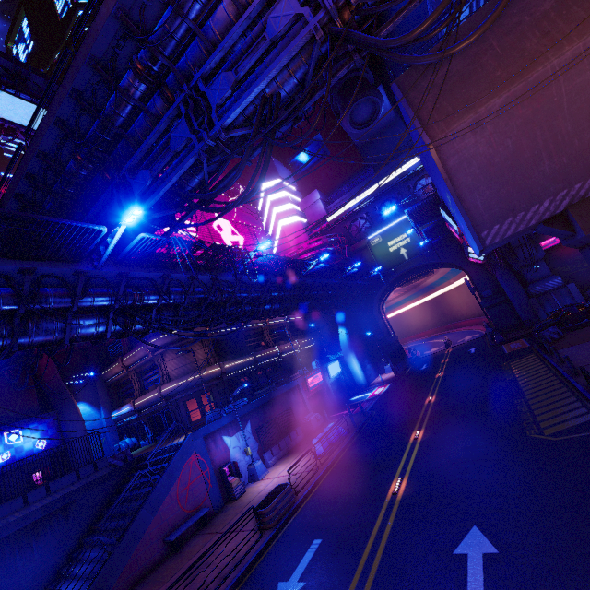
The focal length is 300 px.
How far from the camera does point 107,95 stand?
10.7 metres

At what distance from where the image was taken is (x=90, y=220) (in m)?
14.4

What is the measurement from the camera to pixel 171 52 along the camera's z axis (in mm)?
10328

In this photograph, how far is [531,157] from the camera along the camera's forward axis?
375 inches

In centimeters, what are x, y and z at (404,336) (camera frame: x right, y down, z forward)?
(2875, 1079, 7762)

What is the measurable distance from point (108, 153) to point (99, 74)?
384cm

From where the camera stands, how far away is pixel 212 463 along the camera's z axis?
61.5 feet

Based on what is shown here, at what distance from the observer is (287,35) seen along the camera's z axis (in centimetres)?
891

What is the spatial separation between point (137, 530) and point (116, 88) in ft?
62.2

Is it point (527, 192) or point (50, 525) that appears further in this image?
point (50, 525)

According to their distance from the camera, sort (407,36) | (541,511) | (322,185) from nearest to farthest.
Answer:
(407,36) → (541,511) → (322,185)

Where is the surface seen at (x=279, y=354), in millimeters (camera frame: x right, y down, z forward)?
(-1937, 7571, 37562)

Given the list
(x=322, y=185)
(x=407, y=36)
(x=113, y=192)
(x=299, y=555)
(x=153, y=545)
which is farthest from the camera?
(x=322, y=185)

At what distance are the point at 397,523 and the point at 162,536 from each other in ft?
39.0

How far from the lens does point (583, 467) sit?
915 centimetres

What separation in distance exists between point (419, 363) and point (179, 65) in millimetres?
39045

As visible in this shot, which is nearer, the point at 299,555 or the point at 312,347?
the point at 299,555

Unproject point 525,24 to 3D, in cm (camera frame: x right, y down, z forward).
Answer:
(646, -760, 828)

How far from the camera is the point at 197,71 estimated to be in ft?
33.3

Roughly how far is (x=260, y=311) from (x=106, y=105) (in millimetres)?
14479

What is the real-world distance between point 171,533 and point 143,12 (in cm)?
2214

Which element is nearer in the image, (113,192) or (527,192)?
(527,192)

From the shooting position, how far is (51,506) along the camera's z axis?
16656 mm
